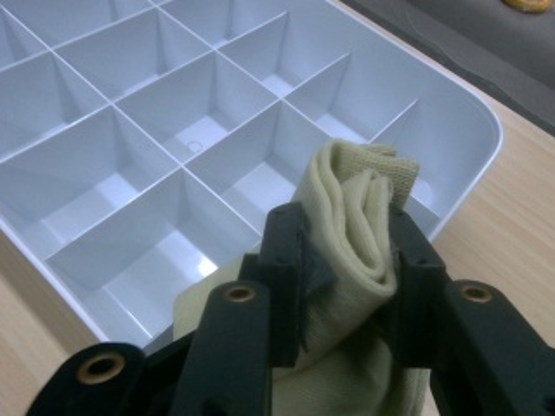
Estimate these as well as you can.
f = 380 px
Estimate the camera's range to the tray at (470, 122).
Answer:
237 millimeters
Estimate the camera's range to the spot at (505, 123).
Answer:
337 millimeters
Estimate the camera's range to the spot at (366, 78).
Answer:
276 millimeters
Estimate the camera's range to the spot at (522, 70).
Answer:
1545 millimeters
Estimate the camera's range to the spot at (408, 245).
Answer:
81 millimeters
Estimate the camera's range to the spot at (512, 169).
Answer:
309 millimeters
